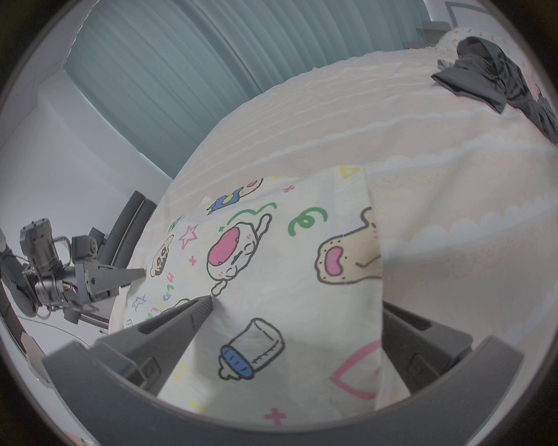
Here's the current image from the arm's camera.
(1) Measured from the camera, is pixel x=327, y=155 farther than pixel x=198, y=248?
Solution: yes
(2) What is the Euclidean distance between pixel x=194, y=95 and pixel x=144, y=174? No need to be exact. Don't use digits.
Solution: forty-seven inches
(3) From this vantage point, how far off is pixel x=157, y=253? No need to be exact. Don't use digits.
Solution: five inches
(4) What's the depth of pixel x=160, y=269 in this frame? No need to be exact. Don't use digits.
Solution: four inches
(5) Quick one: depth of pixel x=194, y=95? No need to be exact. Don't use digits.
Solution: thirty-nine inches
(6) Is it pixel x=144, y=174 or pixel x=378, y=203 that's closer to the camera?
Solution: pixel x=378, y=203
